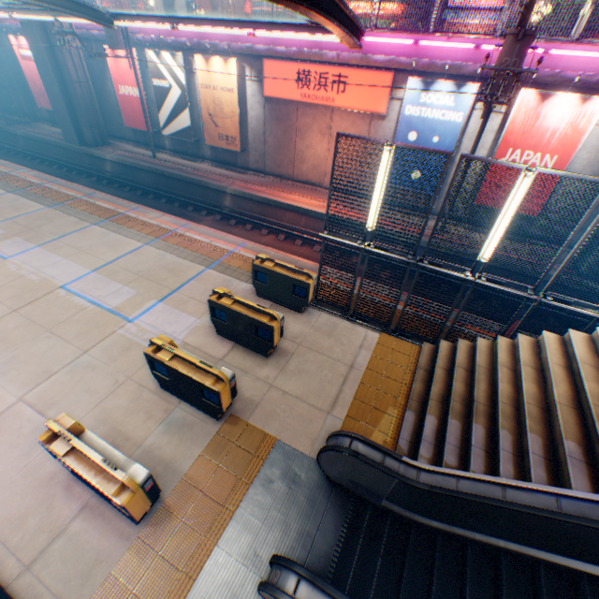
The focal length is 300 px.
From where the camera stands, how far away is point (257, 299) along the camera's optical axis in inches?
378

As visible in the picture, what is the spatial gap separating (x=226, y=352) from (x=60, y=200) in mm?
12928

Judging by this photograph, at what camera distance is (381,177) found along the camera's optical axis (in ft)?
21.6

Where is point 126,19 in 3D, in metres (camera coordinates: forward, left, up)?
(8.12, 4.68, 7.60)

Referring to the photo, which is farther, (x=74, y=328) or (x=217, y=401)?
(x=74, y=328)

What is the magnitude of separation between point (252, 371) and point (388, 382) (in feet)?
11.2

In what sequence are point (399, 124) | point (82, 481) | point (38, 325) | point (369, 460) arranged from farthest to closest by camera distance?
point (399, 124) > point (38, 325) > point (82, 481) > point (369, 460)

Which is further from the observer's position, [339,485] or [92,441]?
[339,485]

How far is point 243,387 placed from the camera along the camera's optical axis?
709 cm

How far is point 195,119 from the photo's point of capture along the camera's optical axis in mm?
18812

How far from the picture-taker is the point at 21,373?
22.9 feet

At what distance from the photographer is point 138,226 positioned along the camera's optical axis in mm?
12781

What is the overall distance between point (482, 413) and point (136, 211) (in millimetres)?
15120

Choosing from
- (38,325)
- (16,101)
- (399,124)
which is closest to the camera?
(38,325)

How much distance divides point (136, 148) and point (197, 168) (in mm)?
6578

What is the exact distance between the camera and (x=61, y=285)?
9.45m

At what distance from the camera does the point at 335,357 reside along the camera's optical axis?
7.98 m

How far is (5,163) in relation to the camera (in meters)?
17.7

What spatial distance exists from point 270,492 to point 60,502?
358cm

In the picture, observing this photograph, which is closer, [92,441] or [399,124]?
[92,441]

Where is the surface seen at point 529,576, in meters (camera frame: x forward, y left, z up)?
(4.08, -3.13, -3.77)

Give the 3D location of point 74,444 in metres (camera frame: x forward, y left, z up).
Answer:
(4.54, 3.41, -2.19)

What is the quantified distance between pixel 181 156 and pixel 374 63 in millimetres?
13856
